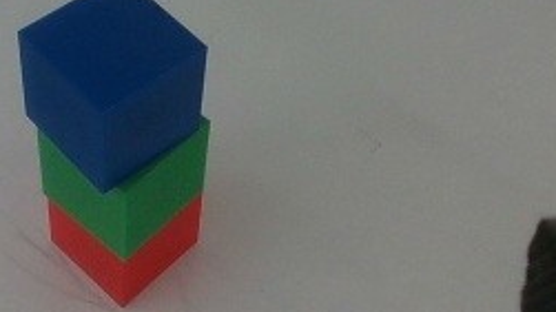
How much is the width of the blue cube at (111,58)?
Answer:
7.1 centimeters
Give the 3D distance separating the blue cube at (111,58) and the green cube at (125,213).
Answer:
6.8 centimeters
